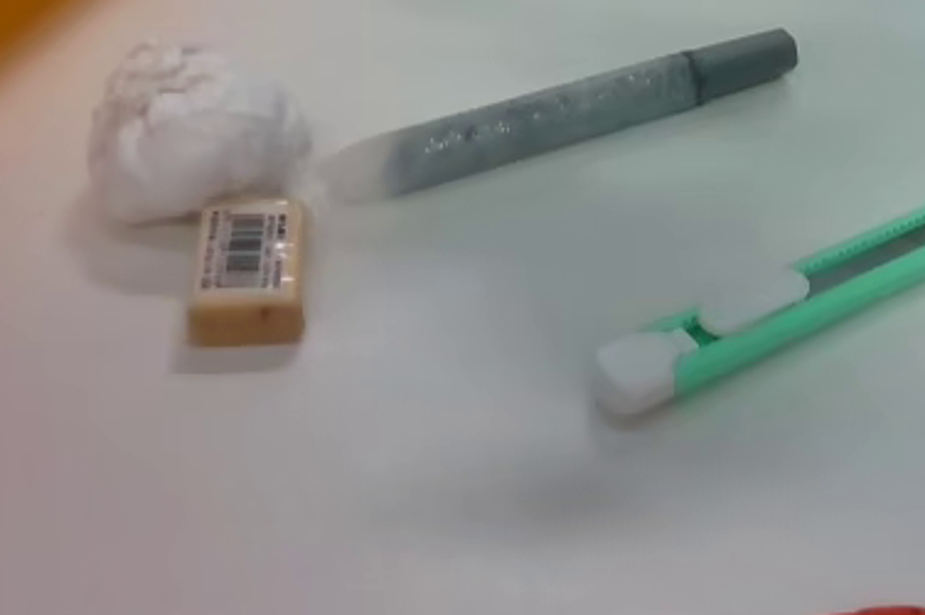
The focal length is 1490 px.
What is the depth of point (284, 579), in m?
0.266
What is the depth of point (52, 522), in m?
0.270
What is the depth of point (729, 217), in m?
0.355
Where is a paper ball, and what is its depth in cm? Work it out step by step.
Location: (188, 126)
Opposite edges: (199, 45), (199, 210)
Size in pixels = 210 - 45 = 165 px
Real size ≈ 3.7 cm
Depth = focal length · real size / size in pixels = 1490 · 3.7 / 165 = 33.4 cm
